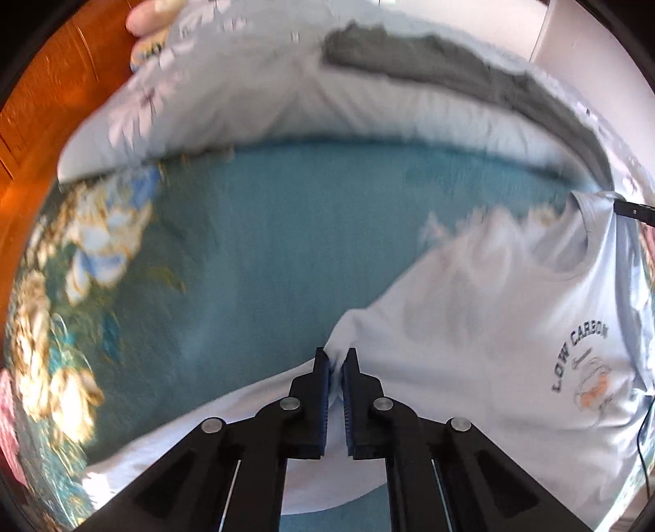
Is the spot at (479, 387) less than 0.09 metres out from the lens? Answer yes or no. no
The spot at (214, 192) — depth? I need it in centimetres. 20.6 centimetres
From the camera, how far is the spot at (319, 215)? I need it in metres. 0.202 metres
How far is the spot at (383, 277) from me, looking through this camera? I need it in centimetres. 18.5 centimetres
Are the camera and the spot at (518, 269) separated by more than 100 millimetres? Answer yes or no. yes
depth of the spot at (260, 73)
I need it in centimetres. 18.6 centimetres
